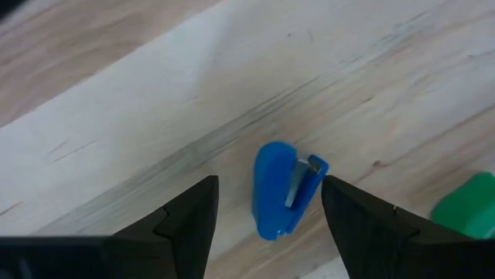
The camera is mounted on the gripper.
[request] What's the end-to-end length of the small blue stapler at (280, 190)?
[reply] 40 millimetres
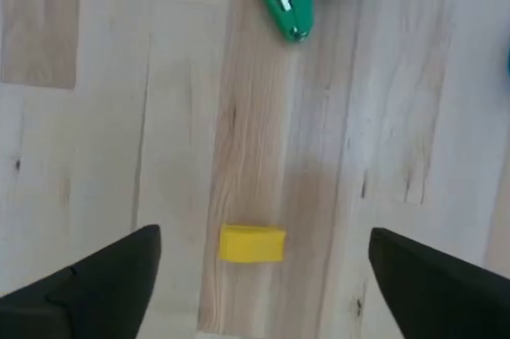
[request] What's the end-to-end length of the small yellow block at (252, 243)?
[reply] 36 millimetres
